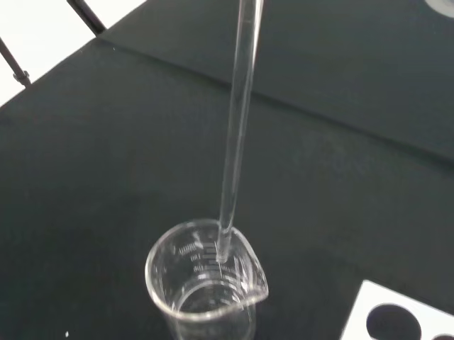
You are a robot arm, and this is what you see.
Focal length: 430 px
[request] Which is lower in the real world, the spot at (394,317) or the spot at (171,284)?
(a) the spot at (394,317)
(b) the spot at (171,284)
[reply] (b)
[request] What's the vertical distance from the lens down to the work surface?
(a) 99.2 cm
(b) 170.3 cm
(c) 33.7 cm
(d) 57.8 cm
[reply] (c)
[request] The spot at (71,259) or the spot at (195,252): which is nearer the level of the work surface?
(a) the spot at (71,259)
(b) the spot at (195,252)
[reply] (a)
